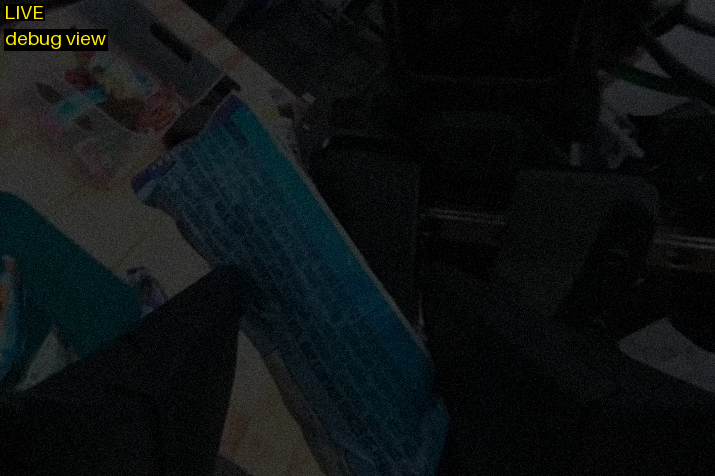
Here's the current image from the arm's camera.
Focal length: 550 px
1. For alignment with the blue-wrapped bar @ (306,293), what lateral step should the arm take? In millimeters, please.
left by 6
